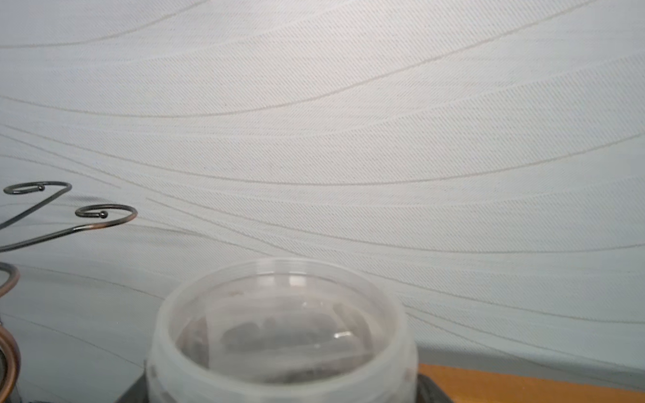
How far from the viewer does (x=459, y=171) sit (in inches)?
13.07

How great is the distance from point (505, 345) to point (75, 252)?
0.523 metres

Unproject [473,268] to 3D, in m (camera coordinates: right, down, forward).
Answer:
(0.156, 0.066, 0.362)

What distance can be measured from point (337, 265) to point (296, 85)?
0.185m

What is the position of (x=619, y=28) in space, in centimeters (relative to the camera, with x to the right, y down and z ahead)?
(23.7, -13.0, 29.4)

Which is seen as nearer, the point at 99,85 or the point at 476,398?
the point at 476,398

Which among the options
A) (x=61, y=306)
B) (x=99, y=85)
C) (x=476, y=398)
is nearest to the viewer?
(x=476, y=398)

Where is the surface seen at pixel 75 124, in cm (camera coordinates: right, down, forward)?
(-27.4, -8.0, 33.0)

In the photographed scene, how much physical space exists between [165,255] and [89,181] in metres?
0.119

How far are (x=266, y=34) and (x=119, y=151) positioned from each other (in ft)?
0.655

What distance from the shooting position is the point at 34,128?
1.091 feet

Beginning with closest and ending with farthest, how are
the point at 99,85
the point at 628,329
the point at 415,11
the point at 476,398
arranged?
the point at 476,398
the point at 415,11
the point at 99,85
the point at 628,329

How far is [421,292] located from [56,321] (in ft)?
1.589

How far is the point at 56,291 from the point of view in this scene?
397mm

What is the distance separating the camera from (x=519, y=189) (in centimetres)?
33.6

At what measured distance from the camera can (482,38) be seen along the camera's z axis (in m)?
0.298

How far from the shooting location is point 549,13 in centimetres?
29.2

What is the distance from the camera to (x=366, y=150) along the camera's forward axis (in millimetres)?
329

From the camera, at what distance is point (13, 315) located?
41.1 centimetres

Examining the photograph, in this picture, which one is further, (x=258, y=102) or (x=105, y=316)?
(x=105, y=316)

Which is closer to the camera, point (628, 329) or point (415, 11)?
point (415, 11)

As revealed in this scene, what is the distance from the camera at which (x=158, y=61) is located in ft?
1.012

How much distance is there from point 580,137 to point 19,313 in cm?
69.4
